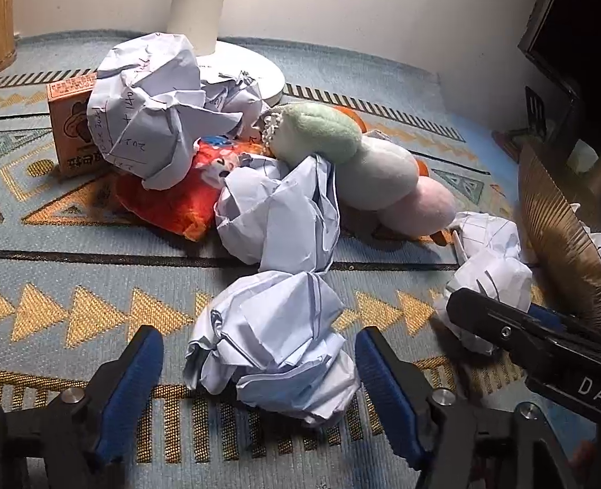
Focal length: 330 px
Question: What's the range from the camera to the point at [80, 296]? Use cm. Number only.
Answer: 11.5

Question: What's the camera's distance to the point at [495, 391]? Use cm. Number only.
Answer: 15.6

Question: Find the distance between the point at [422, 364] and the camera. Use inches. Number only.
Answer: 6.0

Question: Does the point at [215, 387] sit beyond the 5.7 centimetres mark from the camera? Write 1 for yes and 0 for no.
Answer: 1

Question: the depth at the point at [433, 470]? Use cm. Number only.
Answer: 5.1

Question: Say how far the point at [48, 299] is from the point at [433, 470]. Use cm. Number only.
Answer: 14.9

